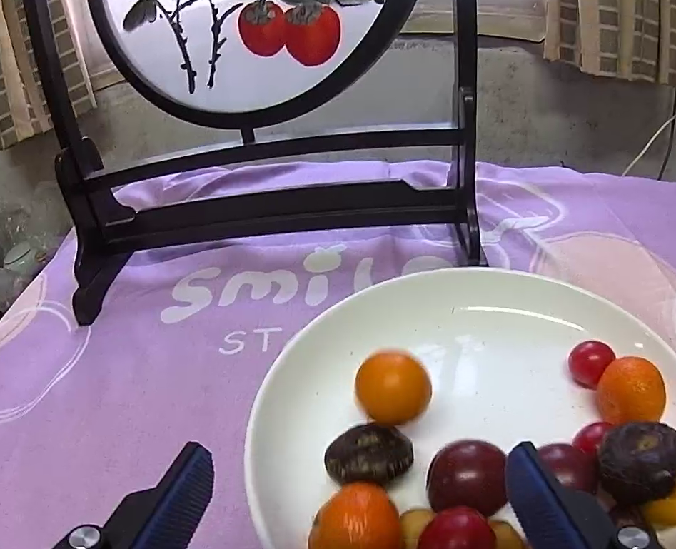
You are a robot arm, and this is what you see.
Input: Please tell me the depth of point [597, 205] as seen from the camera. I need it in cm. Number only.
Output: 38.6
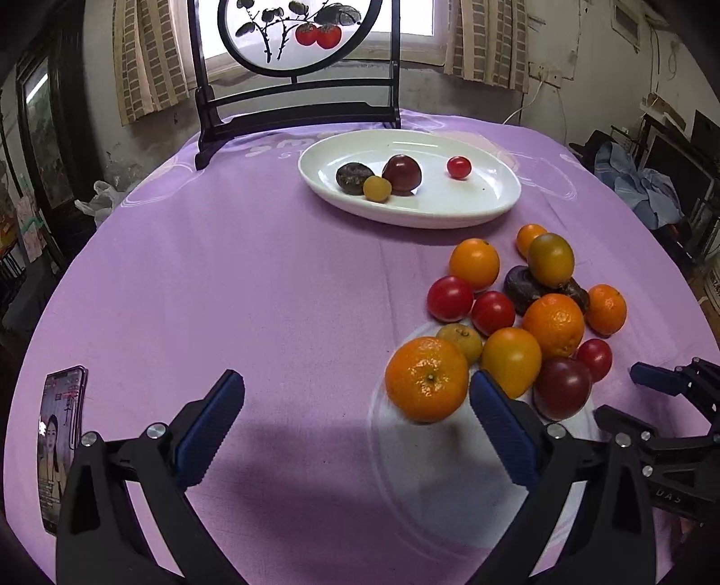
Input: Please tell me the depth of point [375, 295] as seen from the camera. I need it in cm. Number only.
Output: 19.4
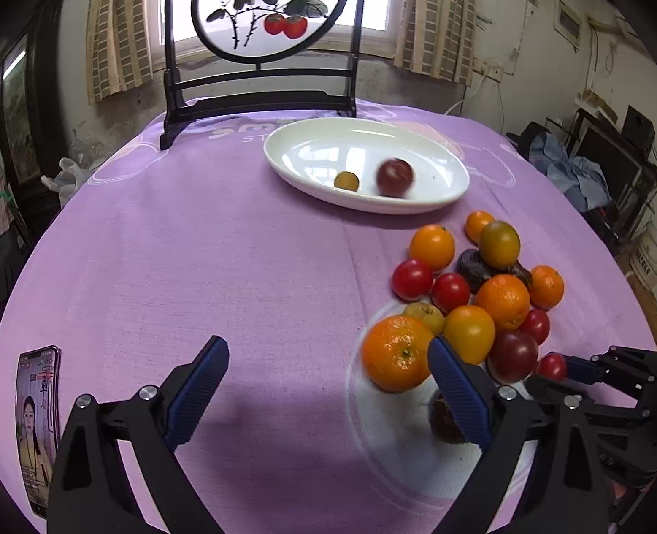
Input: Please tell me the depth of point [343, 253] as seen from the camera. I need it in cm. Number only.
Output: 21.2
